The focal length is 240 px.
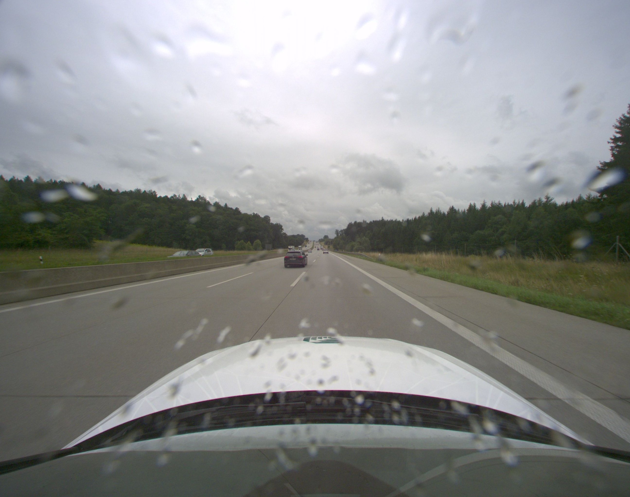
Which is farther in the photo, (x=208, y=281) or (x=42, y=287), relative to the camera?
(x=208, y=281)

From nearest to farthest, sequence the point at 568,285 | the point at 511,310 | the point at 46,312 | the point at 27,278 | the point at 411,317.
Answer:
the point at 411,317 < the point at 511,310 < the point at 46,312 < the point at 27,278 < the point at 568,285

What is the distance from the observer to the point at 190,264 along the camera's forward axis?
683 inches

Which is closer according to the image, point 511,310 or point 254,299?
point 511,310

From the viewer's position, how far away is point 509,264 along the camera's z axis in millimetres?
13889

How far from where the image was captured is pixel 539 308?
18.7ft

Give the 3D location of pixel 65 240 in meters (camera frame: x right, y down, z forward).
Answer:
(-42.54, -1.09, 39.44)

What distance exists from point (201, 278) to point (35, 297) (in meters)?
5.72

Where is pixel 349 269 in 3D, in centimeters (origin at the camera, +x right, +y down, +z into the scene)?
(214, 160, 1697)

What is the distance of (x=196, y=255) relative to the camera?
22.0 metres

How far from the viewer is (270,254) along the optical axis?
1680 inches

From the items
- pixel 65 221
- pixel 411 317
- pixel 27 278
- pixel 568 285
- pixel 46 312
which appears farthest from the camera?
pixel 65 221

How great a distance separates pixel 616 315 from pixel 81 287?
52.6 feet

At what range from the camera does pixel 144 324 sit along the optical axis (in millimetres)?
4950

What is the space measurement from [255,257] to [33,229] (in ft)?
115

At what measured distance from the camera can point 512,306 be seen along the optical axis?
19.3 ft

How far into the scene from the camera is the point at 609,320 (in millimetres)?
4651

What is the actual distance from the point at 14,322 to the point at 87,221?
168ft

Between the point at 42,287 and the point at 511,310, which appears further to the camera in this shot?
the point at 42,287

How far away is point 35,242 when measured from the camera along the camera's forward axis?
35369mm

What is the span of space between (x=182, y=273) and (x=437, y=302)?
15.9 meters

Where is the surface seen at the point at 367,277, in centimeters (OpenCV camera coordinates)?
(247, 157, 1220)

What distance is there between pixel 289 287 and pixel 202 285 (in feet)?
13.6
